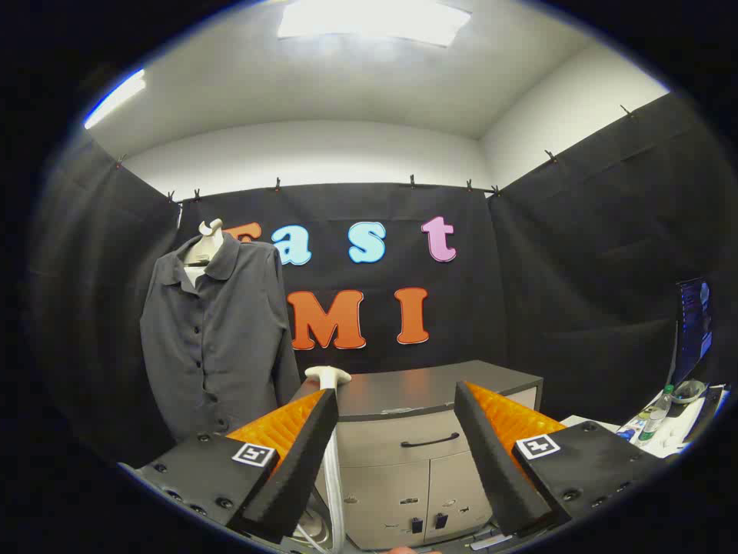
The nearer to the camera, of the cabinet at 425,453 and the mannequin at 205,242, is the cabinet.
Looking at the spot at 506,332 and the spot at 187,254, what sits nearer the lens is the spot at 187,254.
The direct distance between the spot at 358,314 and the spot at 339,328 works out to 0.13 m.
The spot at 431,222 has a depth from the camera of 1.40 m.
The camera sees the spot at 520,358 at a depth of 1.22 m.
Between the spot at 463,158 and the spot at 339,328, the one that comes first in depth is the spot at 339,328.
